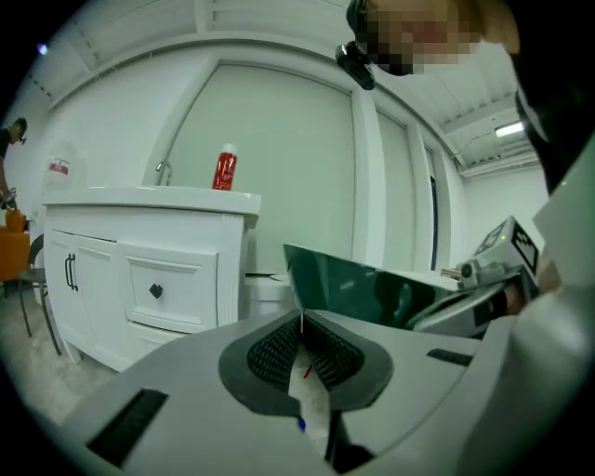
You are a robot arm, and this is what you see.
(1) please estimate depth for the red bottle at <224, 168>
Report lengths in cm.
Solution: roughly 36.5 cm
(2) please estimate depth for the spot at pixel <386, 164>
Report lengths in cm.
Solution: roughly 130.9 cm
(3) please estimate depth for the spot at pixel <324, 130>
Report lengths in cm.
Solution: roughly 109.7 cm
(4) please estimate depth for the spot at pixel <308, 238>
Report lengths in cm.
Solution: roughly 103.3 cm
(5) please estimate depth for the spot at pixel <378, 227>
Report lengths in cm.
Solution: roughly 106.6 cm
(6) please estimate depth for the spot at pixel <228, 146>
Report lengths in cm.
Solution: roughly 37.1 cm
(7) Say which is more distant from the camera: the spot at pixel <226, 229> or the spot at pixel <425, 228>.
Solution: the spot at pixel <425, 228>
